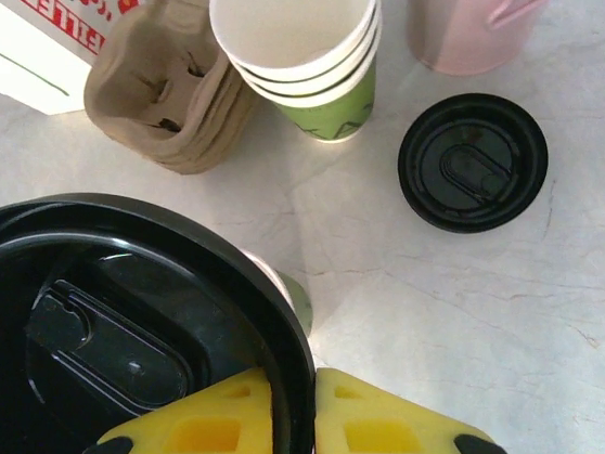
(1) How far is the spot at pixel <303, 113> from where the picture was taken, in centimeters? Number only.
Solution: 26.5
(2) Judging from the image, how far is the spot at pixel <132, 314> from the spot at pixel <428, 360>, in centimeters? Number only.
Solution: 25.4
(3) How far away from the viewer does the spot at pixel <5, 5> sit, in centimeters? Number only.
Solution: 26.5
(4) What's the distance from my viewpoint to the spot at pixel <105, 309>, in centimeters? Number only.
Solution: 10.2
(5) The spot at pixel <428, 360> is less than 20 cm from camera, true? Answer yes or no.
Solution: no
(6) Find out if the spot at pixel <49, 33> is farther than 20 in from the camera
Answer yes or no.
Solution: no
